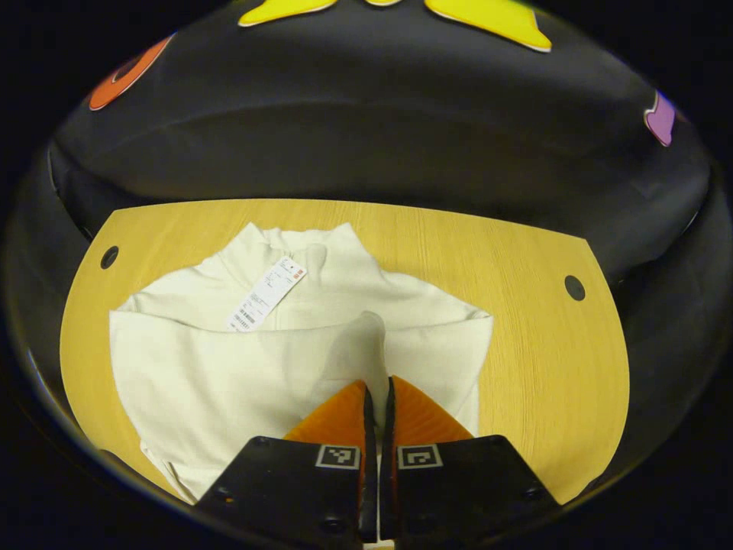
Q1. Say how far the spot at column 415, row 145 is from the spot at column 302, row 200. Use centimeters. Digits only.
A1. 18.6

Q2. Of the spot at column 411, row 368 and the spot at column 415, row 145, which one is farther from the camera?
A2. spot at column 415, row 145

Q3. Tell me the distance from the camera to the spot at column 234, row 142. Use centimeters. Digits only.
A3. 24.4

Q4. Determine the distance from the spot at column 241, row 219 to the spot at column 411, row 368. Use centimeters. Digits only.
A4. 33.4

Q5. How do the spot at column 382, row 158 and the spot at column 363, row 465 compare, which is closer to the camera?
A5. spot at column 363, row 465

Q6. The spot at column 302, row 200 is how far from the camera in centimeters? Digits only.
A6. 34.6

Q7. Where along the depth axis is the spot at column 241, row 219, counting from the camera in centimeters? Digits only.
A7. 33.8

